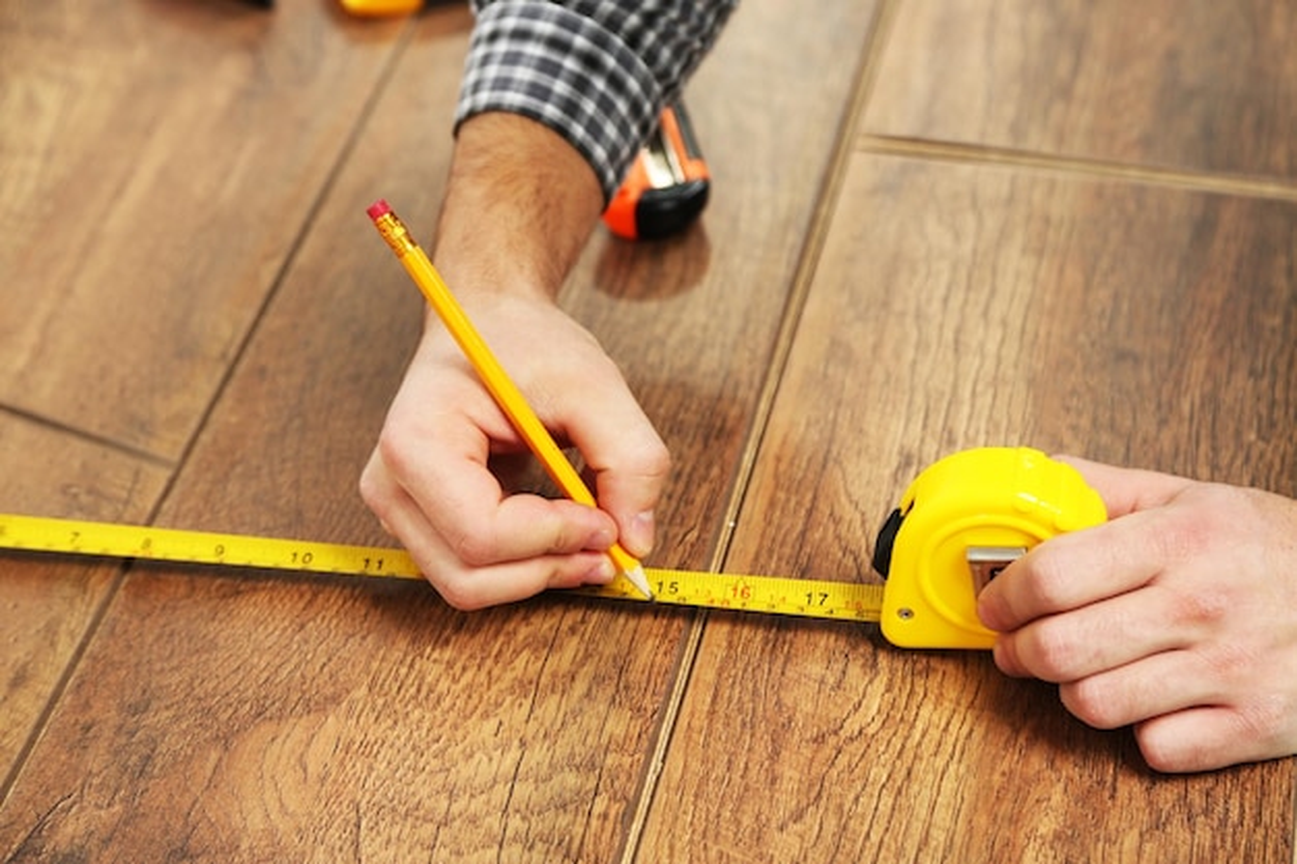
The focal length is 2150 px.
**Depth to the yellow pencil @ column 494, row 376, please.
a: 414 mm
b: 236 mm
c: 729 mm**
c

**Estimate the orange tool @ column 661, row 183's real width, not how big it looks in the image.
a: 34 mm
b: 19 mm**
a

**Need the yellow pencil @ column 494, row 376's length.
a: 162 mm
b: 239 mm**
a

